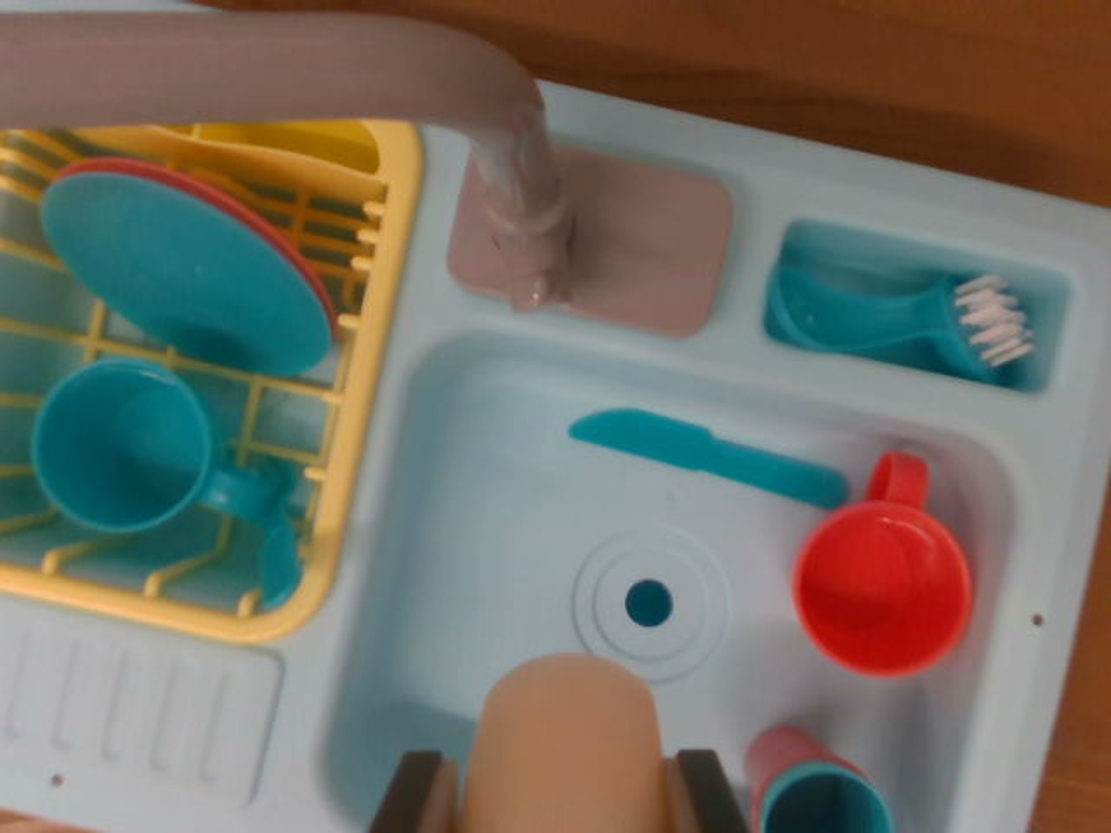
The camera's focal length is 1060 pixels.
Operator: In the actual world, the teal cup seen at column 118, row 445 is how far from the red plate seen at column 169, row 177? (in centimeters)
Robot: 12.3cm
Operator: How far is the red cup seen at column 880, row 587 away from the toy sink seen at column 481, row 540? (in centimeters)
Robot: 15.1cm
